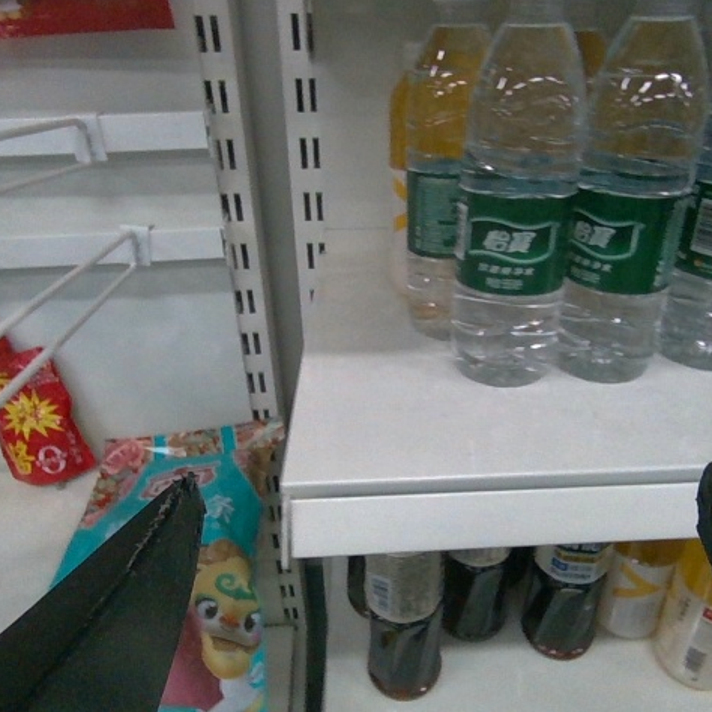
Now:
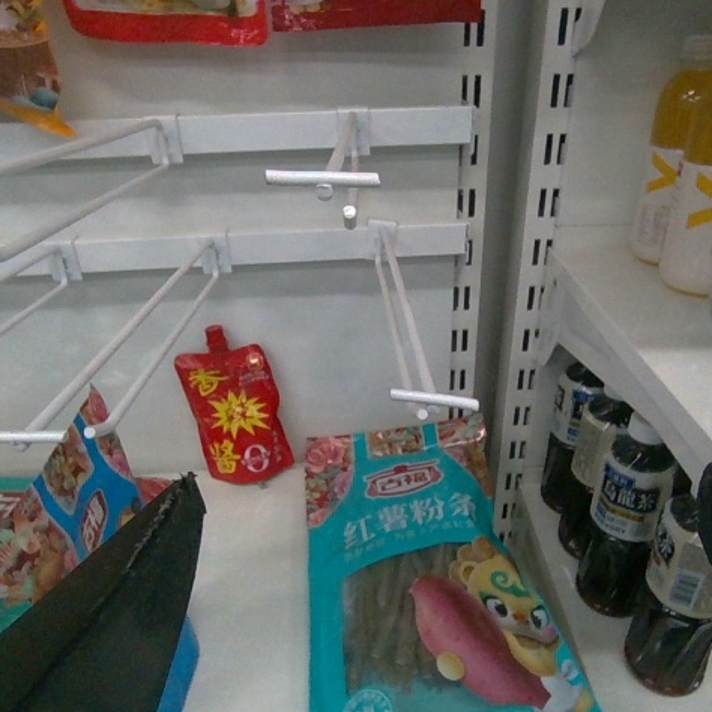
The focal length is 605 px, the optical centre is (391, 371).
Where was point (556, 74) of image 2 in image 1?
[297, 79]
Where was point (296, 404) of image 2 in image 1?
[95, 406]
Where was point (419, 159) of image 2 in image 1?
[172, 165]
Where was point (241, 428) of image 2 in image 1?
[33, 430]
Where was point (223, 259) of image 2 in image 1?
out of view
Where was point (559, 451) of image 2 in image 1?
hidden
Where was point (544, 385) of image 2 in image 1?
hidden
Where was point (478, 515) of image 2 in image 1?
[235, 518]
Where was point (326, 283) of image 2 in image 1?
[101, 286]
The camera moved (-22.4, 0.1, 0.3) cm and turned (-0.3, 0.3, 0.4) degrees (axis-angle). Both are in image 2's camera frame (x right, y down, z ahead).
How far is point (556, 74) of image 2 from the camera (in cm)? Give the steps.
Match in image 1: (297, 79)
Lens distortion: small
Without the rotation = (297, 79) rotated by (0.3, -0.3, -0.4) degrees = (291, 76)
Parallax in x = 291 − 556 = -265 px
Pixels from centre = 291 − 391 = -100 px
Depth = (focal length × move right − pixels from centre × move ahead) ÷ parallax = (605 × (-22.4) − (-100) × 0.3) ÷ (-265) = (-13552 − (-30)) ÷ (-265) = -13522 ÷ (-265) = 51.0 cm
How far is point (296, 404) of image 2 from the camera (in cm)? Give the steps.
Match in image 1: (95, 406)
Lens distortion: small
Without the rotation = (95, 406) rotated by (0.3, -0.3, -0.4) degrees = (91, 405)
Parallax in x = 91 − 296 = -205 px
Pixels from centre = 91 − 391 = -300 px
Depth = (focal length × move right − pixels from centre × move ahead) ÷ parallax = (605 × (-22.4) − (-300) × 0.3) ÷ (-205) = (-13552 − (-90)) ÷ (-205) = -13462 ÷ (-205) = 65.7 cm
